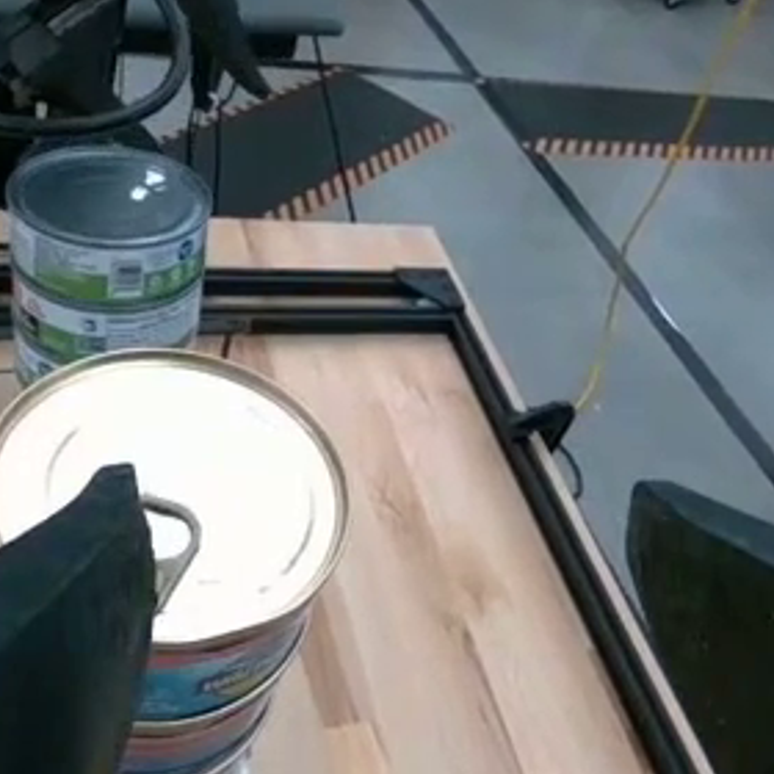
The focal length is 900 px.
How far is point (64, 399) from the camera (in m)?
0.222
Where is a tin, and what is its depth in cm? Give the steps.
Location: (175, 413)
Opposite edges: (57, 371), (292, 646)
Apparent size = sqrt((292 - 57)^2 + (646 - 371)^2) = 362 px
Physical size ≈ 9.0 cm
Depth = focal length * physical size / apparent size = 900 * 9.0 / 362 = 22.4 cm
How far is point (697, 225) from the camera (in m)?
3.011
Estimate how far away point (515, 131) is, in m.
3.236
